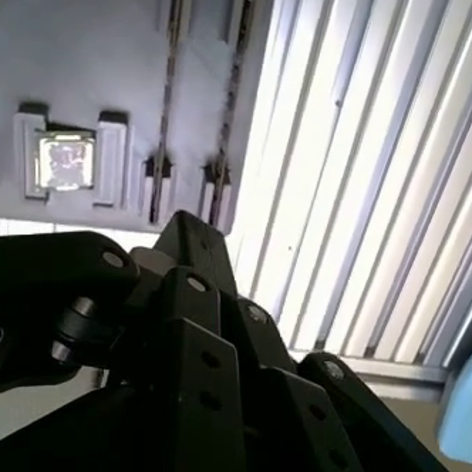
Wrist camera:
The camera is separated from the square silver chip by 336 mm.
The real width of the square silver chip is roughly 35 mm.
In this image, the depth of the ram is roughly 322 mm.
The vector from the square silver chip at (64, 162) to the ram at (167, 98) has a length of 71 mm.
